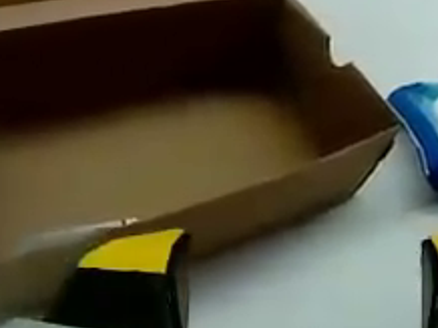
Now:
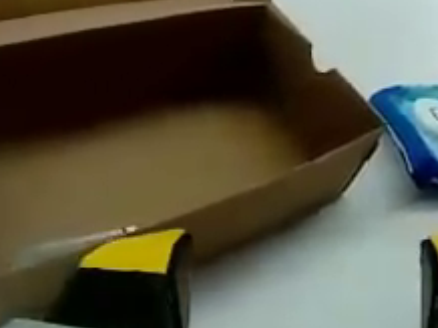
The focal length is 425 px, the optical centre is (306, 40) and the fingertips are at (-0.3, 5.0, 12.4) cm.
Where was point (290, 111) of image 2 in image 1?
[304, 104]
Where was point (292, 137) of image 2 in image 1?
[305, 131]
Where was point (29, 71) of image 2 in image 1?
[37, 56]
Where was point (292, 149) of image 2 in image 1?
[304, 144]
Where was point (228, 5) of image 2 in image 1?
out of view
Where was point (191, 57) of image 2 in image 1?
[205, 46]
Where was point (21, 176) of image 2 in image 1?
[24, 162]
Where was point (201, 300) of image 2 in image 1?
[203, 297]
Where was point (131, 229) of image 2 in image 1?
[131, 222]
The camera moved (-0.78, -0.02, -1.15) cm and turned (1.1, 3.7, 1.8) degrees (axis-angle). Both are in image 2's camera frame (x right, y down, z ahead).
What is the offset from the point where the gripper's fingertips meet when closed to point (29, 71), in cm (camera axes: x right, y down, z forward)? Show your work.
In image 1: (37, 56)
Lens distortion: too large to triangulate
Estimated depth: about 25.4 cm
Right of the camera: about -19.6 cm
Down from the camera: about 2.2 cm
Offset = (right, down, depth) - fingertips = (-19.6, 2.2, 25.4) - (-0.3, 5.0, 12.4) = (-19.3, -2.8, 13.0) cm
Between the fingers? no
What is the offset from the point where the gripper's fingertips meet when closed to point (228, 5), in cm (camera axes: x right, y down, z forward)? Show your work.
In image 1: out of view, so can't triangulate
Estimated depth: about 34.9 cm
Right of the camera = (x - centre x) * depth / focal length = (228 - 306) * 34.9 / 425 = -6.4 cm
Down from the camera = (y - centre y) * depth / focal length = (5 - 40) * 34.9 / 425 = -2.9 cm
Offset = (right, down, depth) - fingertips = (-6.4, -2.9, 34.9) - (-0.3, 5.0, 12.4) = (-6.1, -7.9, 22.5) cm
Between the fingers? no
